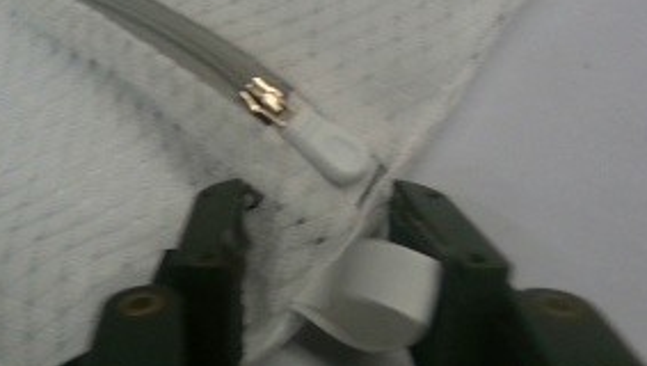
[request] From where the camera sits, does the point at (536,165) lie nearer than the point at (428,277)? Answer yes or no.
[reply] No
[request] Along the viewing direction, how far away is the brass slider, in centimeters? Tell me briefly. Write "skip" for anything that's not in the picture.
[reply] About 10.0 centimeters.
